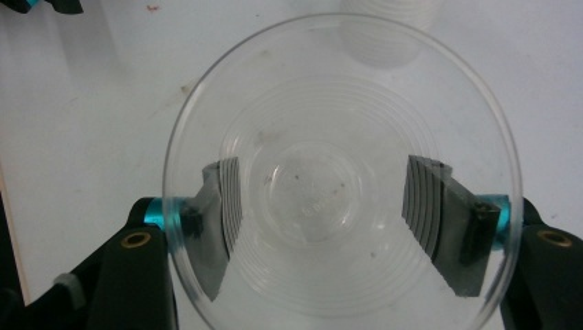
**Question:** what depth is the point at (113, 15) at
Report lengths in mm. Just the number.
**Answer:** 256

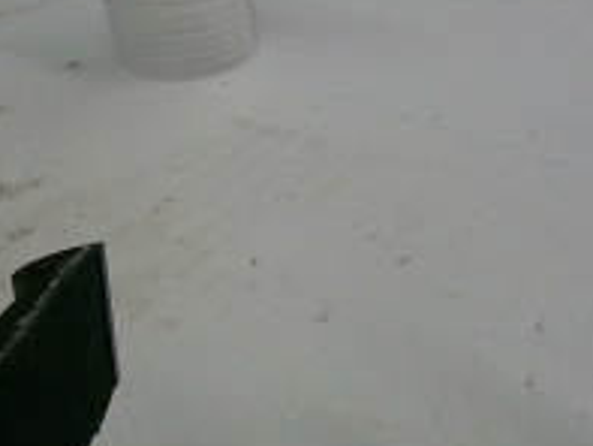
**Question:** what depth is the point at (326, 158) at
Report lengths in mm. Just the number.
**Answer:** 243

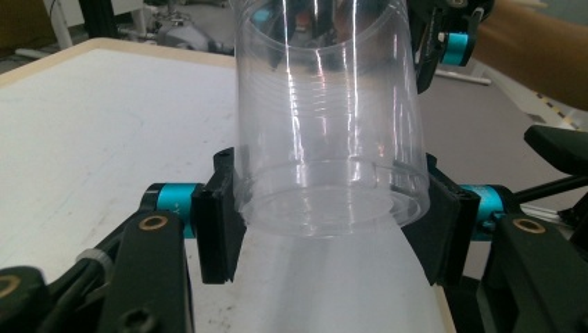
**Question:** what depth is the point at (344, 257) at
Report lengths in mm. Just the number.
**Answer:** 239

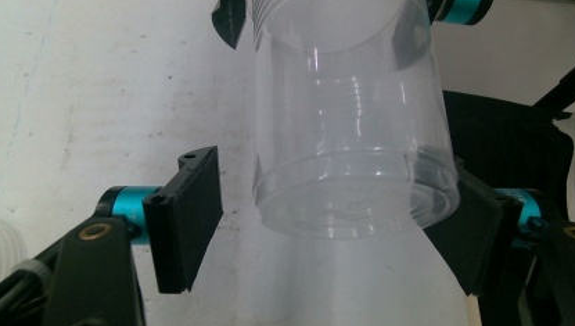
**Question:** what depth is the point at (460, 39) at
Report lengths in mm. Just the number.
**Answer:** 1100

